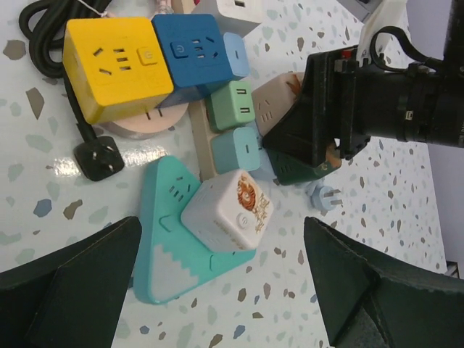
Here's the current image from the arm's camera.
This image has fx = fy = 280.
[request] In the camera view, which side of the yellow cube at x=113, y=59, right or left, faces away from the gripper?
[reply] left
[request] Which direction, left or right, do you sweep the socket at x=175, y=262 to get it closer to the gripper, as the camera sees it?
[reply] right
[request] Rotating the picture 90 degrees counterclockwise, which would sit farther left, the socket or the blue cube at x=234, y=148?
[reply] the blue cube
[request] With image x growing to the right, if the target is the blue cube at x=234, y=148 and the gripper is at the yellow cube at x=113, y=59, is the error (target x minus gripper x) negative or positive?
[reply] positive
